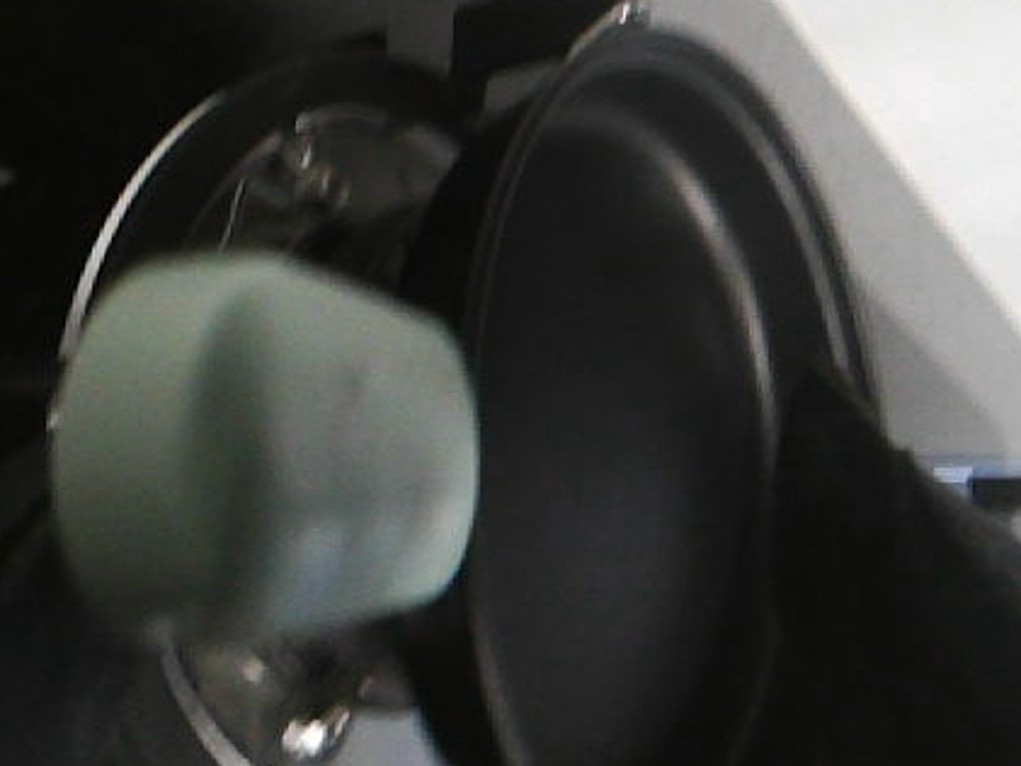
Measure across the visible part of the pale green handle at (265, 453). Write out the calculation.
Actual span ≈ 2.8 cm
Edges: (265, 258), (265, 636)
Apparent span = 636 − 258 = 378 px
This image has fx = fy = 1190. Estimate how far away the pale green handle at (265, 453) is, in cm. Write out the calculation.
Depth = focal length × actual span ÷ apparent span = 1190 × 2.8 ÷ 378 = 8.8 cm
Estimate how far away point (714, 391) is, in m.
0.278
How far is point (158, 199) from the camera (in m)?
0.217
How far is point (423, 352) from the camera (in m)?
0.116
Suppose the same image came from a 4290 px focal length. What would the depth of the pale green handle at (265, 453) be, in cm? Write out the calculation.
Depth = focal length × actual span ÷ apparent span = 4290 × 2.8 ÷ 378 = 31.8 cm
